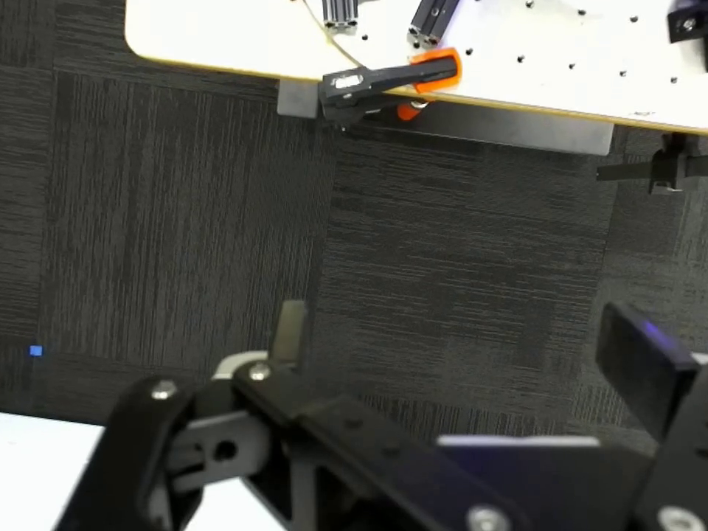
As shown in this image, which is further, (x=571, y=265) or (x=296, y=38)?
(x=571, y=265)

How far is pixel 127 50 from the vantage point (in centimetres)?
111.6

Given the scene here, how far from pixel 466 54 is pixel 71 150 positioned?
3.267ft

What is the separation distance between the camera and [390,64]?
41.6cm

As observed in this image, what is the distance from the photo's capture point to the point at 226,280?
118.2 cm

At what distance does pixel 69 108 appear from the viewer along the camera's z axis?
1.129 meters

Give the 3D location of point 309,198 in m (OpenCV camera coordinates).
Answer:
(-0.095, -0.144, 1.159)

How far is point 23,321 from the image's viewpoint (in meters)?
1.188

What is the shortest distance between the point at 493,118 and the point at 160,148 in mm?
691

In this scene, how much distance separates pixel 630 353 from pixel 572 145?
106.3 centimetres

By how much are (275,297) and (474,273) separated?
0.440 m

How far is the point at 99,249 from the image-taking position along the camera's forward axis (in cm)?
116.9

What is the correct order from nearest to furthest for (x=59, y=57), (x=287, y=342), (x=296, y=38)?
1. (x=287, y=342)
2. (x=296, y=38)
3. (x=59, y=57)

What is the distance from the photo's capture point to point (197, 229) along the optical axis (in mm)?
1166

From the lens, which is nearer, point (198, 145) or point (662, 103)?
point (662, 103)

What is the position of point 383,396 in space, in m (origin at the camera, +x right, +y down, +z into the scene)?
(0.066, 0.297, 1.224)

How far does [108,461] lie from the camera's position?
0.088 meters

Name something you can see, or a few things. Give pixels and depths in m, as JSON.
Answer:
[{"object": "carpet", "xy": [188, 198], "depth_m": 1.157}, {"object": "clamp", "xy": [396, 77], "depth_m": 0.400}]
